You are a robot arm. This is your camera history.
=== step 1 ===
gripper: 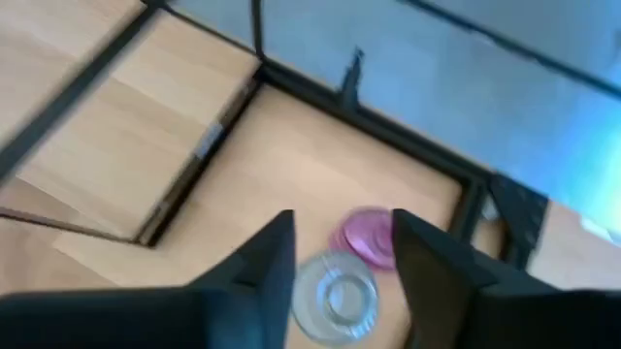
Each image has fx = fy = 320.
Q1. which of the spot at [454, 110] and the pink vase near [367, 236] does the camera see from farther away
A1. The spot at [454, 110]

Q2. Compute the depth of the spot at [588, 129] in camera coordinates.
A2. 1.36 m

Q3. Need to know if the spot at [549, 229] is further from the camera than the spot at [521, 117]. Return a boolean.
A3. False

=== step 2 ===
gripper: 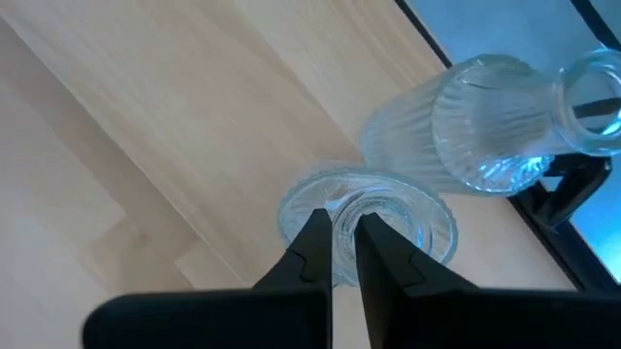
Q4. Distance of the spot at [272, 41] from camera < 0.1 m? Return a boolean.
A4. False

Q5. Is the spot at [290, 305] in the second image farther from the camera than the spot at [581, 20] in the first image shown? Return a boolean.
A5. False

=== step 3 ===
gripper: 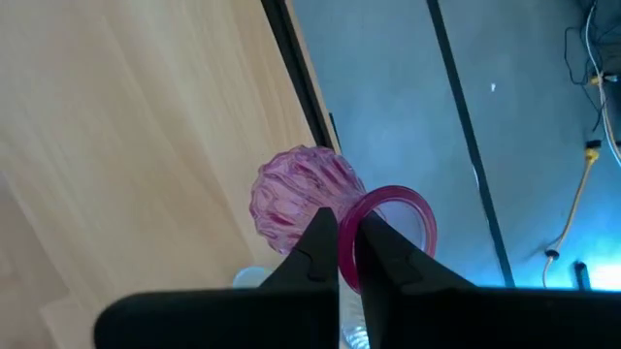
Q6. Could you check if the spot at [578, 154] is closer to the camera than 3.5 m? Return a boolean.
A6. True

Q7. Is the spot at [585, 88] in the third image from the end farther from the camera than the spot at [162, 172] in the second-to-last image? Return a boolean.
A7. True

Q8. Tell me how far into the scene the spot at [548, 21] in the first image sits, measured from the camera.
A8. 1.55 m

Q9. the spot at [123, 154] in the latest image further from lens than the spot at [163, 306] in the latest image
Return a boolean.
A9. True

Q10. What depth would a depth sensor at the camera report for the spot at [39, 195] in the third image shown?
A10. 0.19 m

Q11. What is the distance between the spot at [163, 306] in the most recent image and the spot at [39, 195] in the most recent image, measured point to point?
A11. 0.21 m

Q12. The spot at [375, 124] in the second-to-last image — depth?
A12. 0.20 m

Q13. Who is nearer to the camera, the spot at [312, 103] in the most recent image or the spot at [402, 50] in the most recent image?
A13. The spot at [312, 103] in the most recent image

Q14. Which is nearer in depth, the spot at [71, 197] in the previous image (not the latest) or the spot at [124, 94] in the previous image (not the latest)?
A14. The spot at [124, 94] in the previous image (not the latest)

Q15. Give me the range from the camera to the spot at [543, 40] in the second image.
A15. 1.15 m

